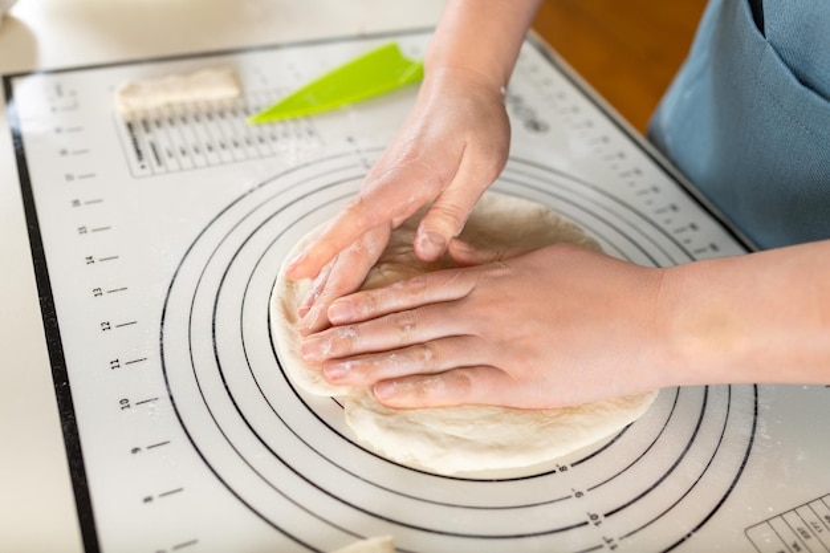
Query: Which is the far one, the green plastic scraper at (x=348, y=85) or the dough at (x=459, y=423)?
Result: The green plastic scraper.
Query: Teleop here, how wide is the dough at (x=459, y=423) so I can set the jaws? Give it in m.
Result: 0.167 m.
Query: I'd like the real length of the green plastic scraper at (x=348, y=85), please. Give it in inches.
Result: 4.6 in.
